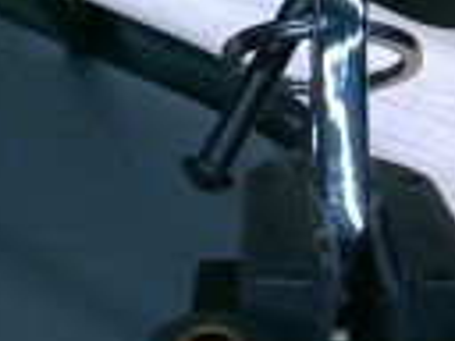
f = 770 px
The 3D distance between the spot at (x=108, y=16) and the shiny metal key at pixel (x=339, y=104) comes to 221 mm.
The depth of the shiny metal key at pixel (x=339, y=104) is 88 mm.
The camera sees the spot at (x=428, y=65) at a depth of 309 mm.
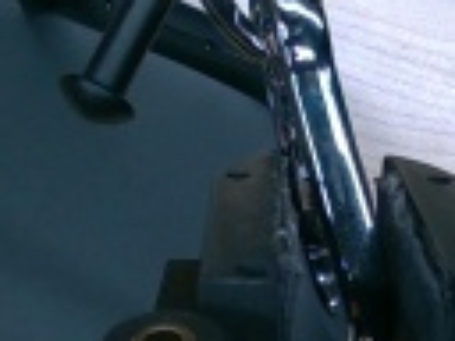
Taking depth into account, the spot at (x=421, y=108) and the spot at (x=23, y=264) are 151 mm apart.
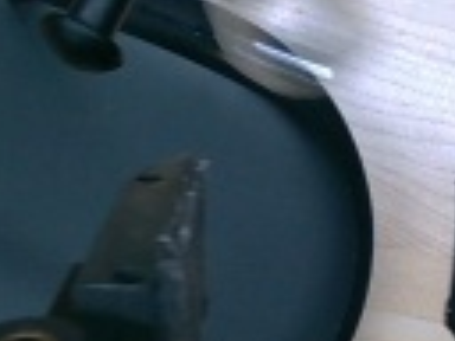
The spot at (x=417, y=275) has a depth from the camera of 258 mm.
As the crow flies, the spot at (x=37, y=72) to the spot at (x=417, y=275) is 149 mm.
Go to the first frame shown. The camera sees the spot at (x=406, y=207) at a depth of 92 mm.
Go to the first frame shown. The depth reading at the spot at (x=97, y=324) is 295 mm.
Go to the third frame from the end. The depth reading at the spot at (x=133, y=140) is 307 mm.
